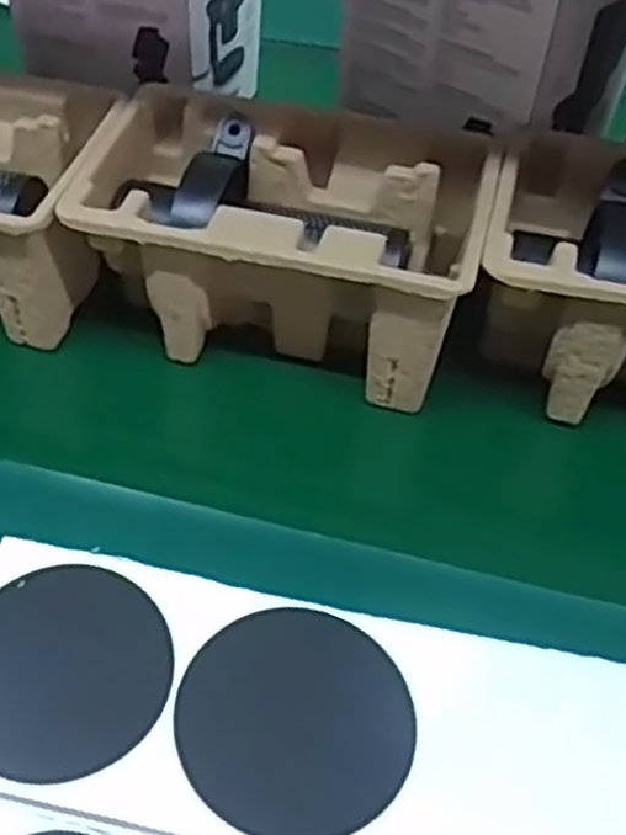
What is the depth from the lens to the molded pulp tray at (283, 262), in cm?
55.9
